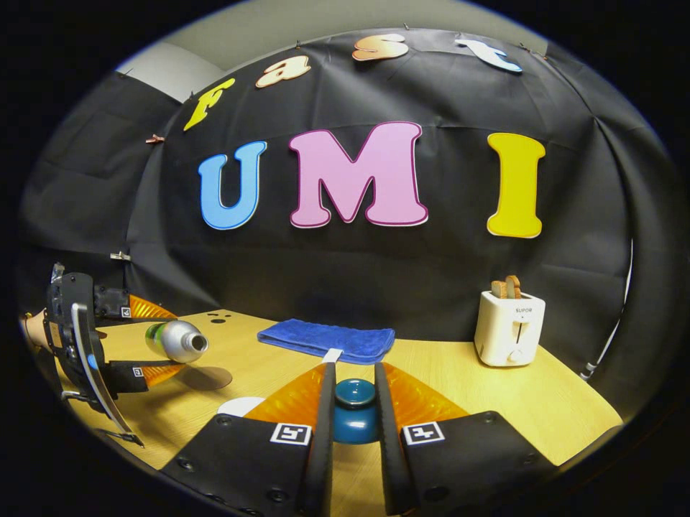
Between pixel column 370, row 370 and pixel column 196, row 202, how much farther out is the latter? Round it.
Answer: That's about 37 cm.
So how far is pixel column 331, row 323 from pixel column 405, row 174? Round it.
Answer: Looks like 52 cm.
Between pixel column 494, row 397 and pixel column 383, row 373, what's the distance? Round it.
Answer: approx 30 cm
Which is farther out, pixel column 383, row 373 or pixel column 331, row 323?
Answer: Pixel column 331, row 323 lies farther out.
